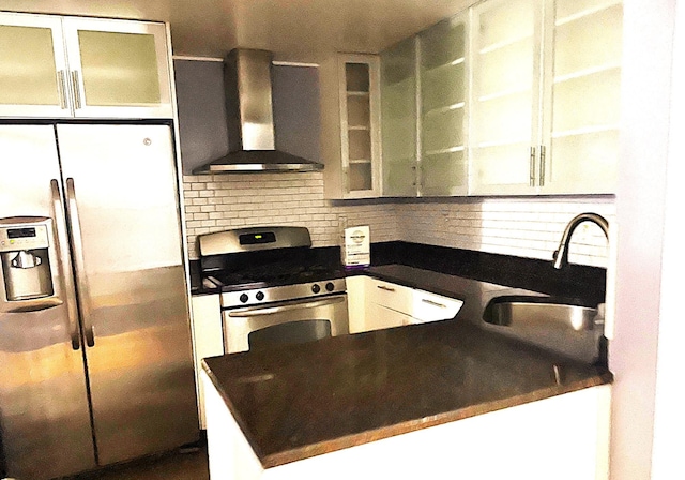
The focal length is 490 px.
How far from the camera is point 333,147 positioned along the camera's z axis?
3.51 metres

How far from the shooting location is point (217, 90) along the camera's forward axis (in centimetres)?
335

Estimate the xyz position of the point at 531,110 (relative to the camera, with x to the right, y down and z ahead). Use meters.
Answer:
(0.87, -0.59, 2.26)

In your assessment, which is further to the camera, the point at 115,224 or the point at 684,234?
the point at 115,224

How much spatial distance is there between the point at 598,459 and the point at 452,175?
182 centimetres

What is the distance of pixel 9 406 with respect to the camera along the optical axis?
2406 millimetres

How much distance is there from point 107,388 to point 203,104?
1.88 metres

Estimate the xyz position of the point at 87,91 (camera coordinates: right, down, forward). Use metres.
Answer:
(-1.27, -0.74, 2.43)

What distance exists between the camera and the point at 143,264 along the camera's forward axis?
2.55 m

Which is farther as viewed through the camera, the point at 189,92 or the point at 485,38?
the point at 189,92

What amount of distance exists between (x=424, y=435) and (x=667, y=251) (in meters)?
0.66

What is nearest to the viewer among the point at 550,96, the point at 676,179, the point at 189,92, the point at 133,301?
the point at 676,179

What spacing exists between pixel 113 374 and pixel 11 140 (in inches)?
49.1

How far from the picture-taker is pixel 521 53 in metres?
2.30

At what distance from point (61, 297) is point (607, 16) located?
2.71 m

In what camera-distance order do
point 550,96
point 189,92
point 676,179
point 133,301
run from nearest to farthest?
point 676,179 < point 550,96 < point 133,301 < point 189,92

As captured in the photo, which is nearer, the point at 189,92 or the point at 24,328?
the point at 24,328

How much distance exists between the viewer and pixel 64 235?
2.36m

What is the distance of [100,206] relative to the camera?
8.03 feet

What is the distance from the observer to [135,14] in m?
2.45

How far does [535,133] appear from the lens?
224cm

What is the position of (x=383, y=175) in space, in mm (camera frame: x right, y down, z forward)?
(295, -463, 3508)

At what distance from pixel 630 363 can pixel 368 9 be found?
211 cm
